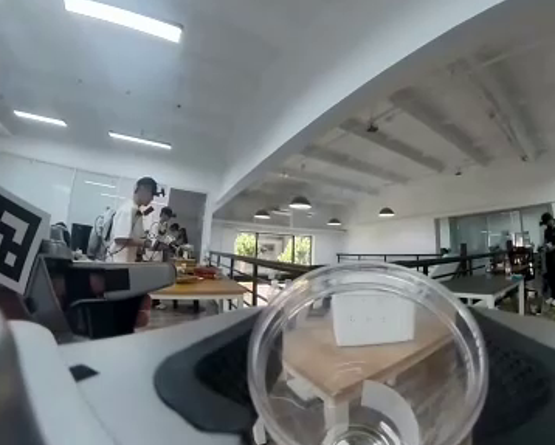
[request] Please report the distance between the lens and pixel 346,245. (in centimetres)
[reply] 826.0 centimetres, roughly.
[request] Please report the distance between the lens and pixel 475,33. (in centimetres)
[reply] 61.9 centimetres, roughly.
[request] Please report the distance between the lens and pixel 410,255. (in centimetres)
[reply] 624.7 centimetres, roughly.
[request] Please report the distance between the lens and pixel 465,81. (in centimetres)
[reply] 224.9 centimetres, roughly.
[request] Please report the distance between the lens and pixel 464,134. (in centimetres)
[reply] 359.1 centimetres, roughly.
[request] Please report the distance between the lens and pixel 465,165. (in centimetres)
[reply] 483.9 centimetres, roughly.
